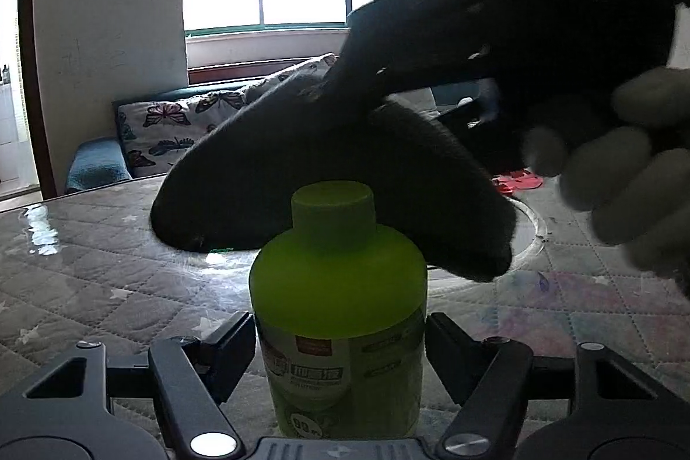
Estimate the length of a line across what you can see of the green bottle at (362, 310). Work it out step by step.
Real size ≈ 5.2 cm
Edges: (253, 310), (426, 310)
Size in pixels = 426 - 253 = 173 px
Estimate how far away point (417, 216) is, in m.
0.153
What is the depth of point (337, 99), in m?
0.143
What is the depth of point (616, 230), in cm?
12.8
